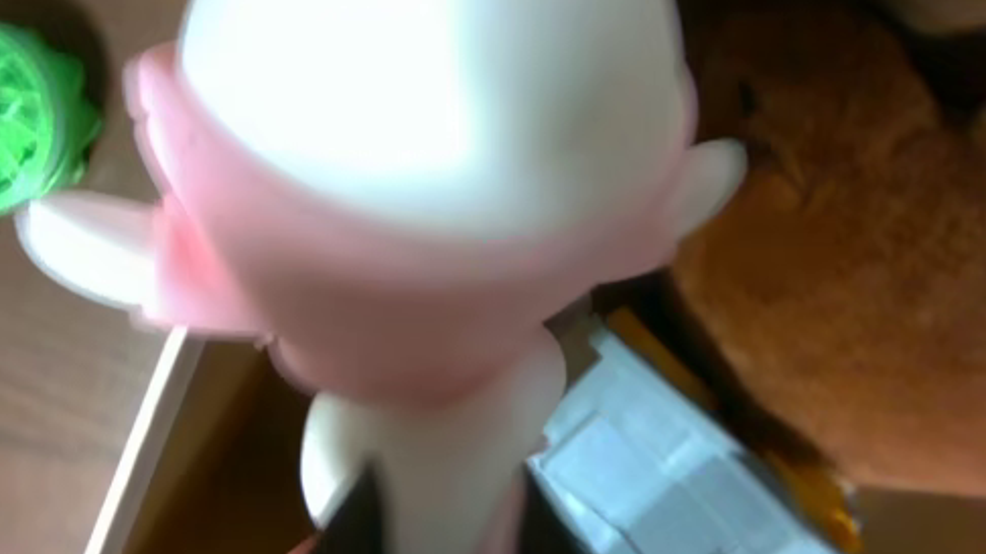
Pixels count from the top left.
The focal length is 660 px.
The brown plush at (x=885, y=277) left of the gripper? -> no
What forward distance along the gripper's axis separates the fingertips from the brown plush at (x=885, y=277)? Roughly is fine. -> 3 cm
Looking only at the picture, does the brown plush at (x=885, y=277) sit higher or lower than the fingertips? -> higher
